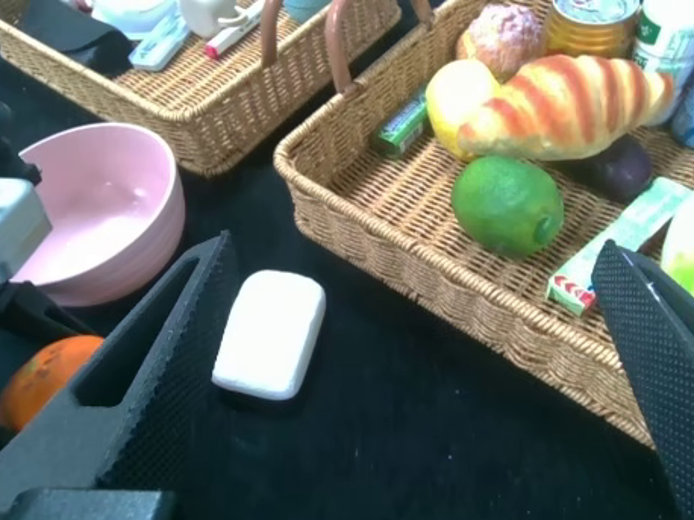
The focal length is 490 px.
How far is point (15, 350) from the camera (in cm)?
35.6
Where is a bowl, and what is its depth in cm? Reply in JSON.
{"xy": [102, 205], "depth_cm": 40.1}
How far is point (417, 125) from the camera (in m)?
0.42
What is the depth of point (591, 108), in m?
0.31
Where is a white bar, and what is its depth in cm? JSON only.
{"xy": [268, 334], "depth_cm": 32.4}
